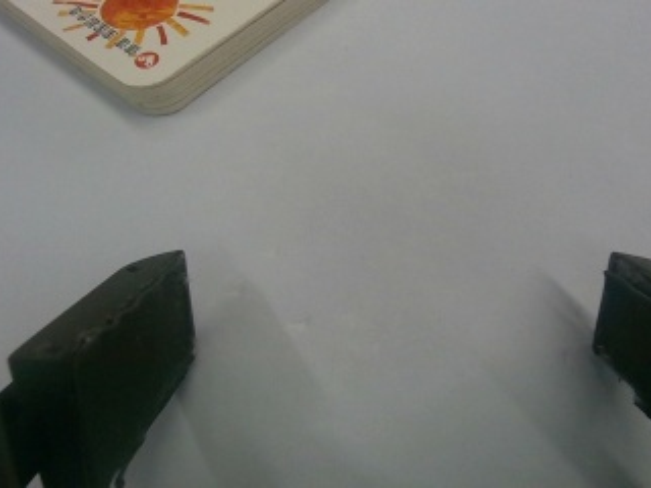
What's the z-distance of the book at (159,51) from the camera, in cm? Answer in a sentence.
The book at (159,51) sits 13 centimeters from the camera.
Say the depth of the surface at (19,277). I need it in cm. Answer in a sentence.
Measured from the camera, the surface at (19,277) is 11 centimeters away.
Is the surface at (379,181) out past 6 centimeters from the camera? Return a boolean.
true
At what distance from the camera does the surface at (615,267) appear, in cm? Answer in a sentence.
The surface at (615,267) sits 8 centimeters from the camera.
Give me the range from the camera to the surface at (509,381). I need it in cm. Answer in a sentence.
In this image, the depth of the surface at (509,381) is roughly 9 centimeters.
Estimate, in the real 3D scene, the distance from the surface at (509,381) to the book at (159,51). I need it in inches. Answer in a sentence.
In the real scene, the surface at (509,381) and the book at (159,51) are separated by 5 inches, point to point.
